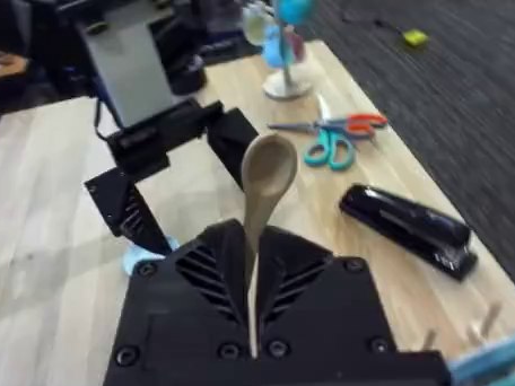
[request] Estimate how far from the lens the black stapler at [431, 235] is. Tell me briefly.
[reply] 0.486 m from the camera.
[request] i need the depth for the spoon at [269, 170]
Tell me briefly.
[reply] Maybe 0.201 m.
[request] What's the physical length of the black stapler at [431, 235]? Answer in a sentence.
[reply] I make the black stapler at [431, 235] about 0.173 m.
